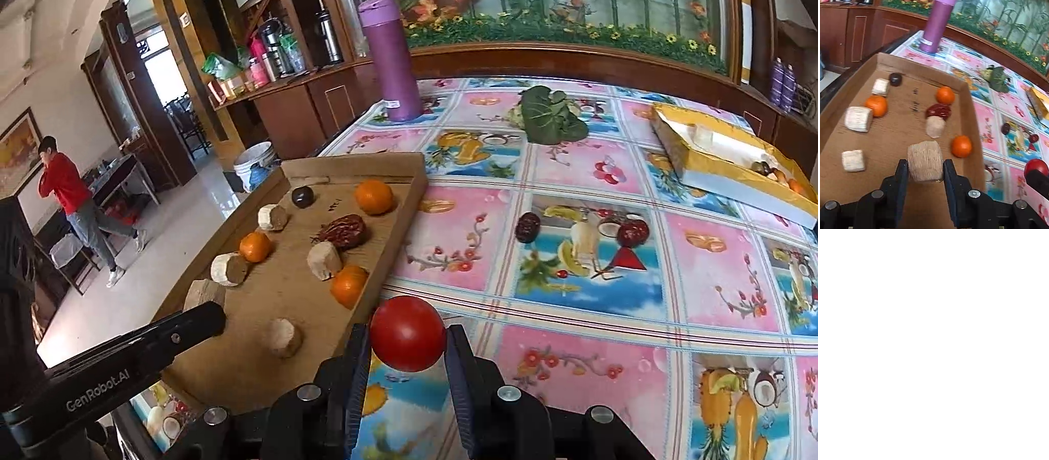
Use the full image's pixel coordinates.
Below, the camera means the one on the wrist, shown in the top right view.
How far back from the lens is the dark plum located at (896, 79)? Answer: 28.2 cm.
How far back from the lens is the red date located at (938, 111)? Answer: 24.8 cm.
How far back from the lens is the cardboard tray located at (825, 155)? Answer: 15.3 cm.
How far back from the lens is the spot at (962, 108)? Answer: 30.7 cm.
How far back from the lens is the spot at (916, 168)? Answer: 11.2 cm.
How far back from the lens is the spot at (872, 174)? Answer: 16.2 cm.
